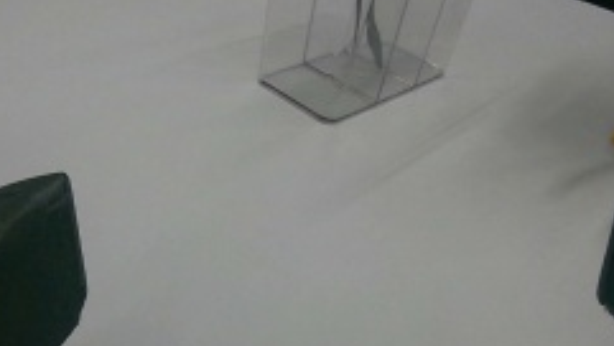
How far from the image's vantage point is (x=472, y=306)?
0.214 m

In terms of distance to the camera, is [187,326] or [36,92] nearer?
[187,326]

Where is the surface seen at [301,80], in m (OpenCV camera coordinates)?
(-0.003, -0.052, 0.316)

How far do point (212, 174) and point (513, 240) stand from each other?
5.56 inches

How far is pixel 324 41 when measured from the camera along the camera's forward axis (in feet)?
0.986

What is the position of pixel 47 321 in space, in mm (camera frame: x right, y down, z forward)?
(-36, 21, 75)

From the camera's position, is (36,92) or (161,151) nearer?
(161,151)

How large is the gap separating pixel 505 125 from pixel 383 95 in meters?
0.079

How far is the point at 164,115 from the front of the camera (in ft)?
0.934

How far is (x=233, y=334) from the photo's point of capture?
183mm

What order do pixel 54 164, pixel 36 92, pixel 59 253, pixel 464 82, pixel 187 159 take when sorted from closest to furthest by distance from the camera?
pixel 59 253
pixel 54 164
pixel 187 159
pixel 36 92
pixel 464 82

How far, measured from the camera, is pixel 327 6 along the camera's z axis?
0.290m

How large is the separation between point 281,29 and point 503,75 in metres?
0.182

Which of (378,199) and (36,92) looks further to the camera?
(36,92)

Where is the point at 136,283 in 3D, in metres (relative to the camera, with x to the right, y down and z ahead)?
(-0.061, 0.039, 0.193)

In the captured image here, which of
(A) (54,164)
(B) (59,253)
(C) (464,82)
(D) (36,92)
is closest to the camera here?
(B) (59,253)

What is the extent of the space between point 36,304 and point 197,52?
29.3cm

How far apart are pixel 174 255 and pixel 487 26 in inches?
14.75

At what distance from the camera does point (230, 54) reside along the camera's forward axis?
1.163ft

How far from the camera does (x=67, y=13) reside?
0.359 m

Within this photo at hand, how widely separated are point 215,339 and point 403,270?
84 millimetres

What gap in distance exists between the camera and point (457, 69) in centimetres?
39.8

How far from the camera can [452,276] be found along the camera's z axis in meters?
0.226
